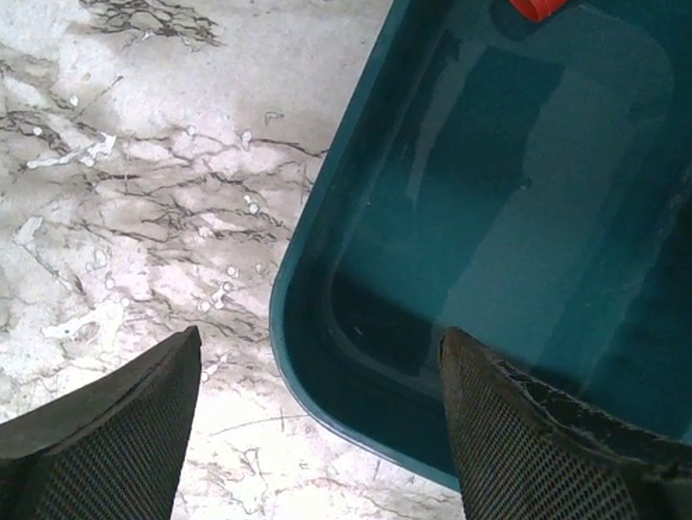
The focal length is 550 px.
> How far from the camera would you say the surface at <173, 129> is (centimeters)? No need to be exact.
26 cm
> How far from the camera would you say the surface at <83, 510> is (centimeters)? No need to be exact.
7 cm
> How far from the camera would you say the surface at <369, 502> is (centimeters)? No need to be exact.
28 cm
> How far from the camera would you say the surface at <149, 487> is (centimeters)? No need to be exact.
10 cm
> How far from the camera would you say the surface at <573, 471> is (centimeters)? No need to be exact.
7 cm
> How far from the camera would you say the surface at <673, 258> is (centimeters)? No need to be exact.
25 cm
